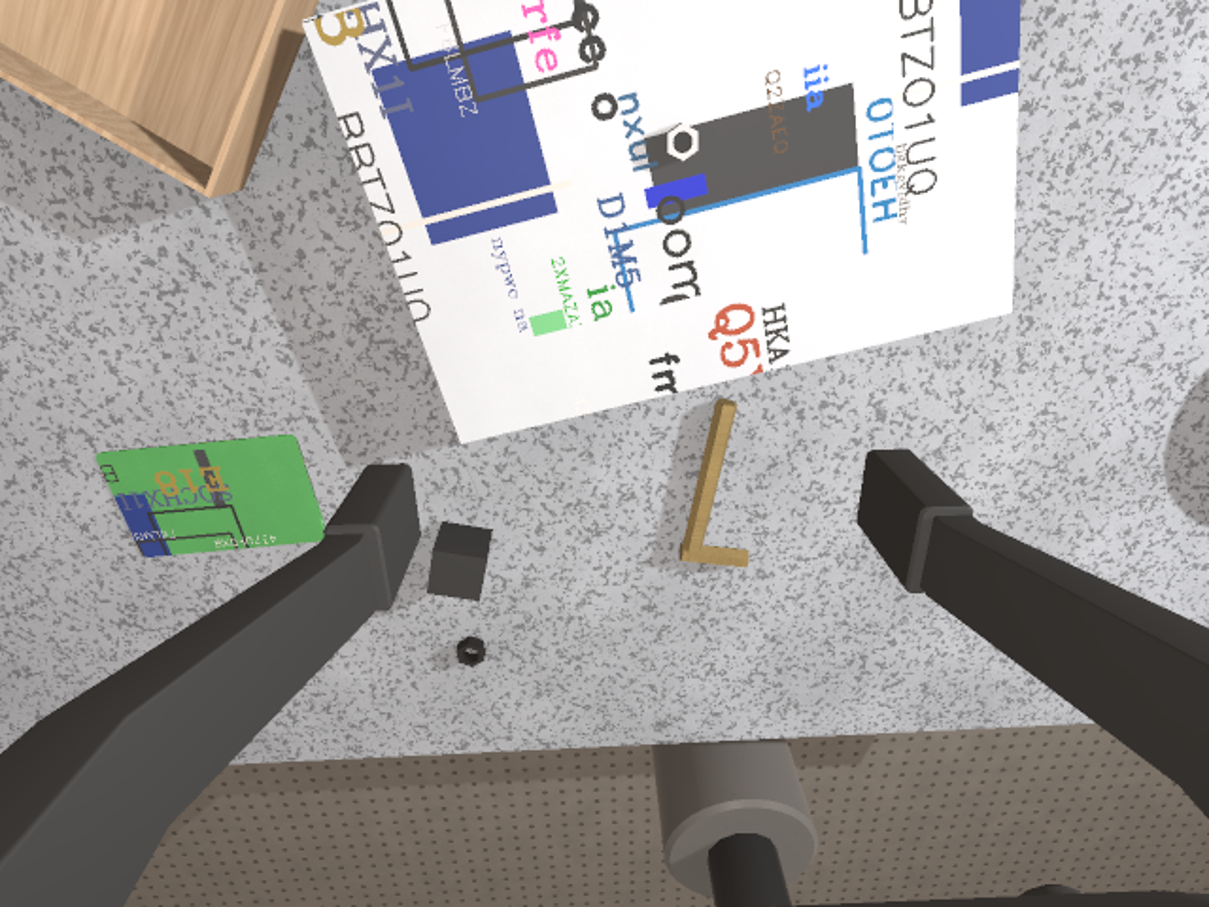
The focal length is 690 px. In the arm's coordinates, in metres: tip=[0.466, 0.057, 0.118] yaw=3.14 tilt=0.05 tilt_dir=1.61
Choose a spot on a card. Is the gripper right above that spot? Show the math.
Card: pixel (214, 496)
Where the gripper would land: (613, 322)
Gap right in the picture: about -0.176 m
Gap up in the picture: about -0.080 m
Picture right, in the arm's axes = (cos(yaw), sin(yaw)) = (cos(3.14), sin(3.14)) = (-1.000, 0.002)
Picture up, in the arm's axes = (-sin(yaw), cos(yaw)) = (-0.002, -1.000)
Move = gap right * picture right + gap up * picture up = -0.176 * (-1.000, 0.002) + (-0.080) * (-0.002, -1.000) = (0.176, 0.080) m
Goal = tip + move = (0.466, 0.057) + (0.176, 0.080) = (0.642, 0.137) m
Length of the move = sqrt(0.176^2 + 0.080^2) = 0.193 m
Lined up (within 0.02 m)? 0.193 >= 0.02, so no
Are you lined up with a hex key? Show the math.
Hex key: pixel (707, 494)
Where the gripper would land: (613, 322)
Gap right in the picture: about 0.041 m
Gap up in the picture: about -0.083 m
Picture right, in the arm's axes = (cos(yaw), sin(yaw)) = (cos(3.14), sin(3.14)) = (-1.000, 0.002)
Picture up, in the arm's axes = (-sin(yaw), cos(yaw)) = (-0.002, -1.000)
Move = gap right * picture right + gap up * picture up = 0.041 * (-1.000, 0.002) + (-0.083) * (-0.002, -1.000) = (-0.041, 0.083) m
Goal = tip + move = (0.466, 0.057) + (-0.041, 0.083) = (0.425, 0.140) m
Length of the move = sqrt((-0.041)^2 + 0.083^2) = 0.093 m
Lined up (within 0.02 m)? 0.093 >= 0.02, so no
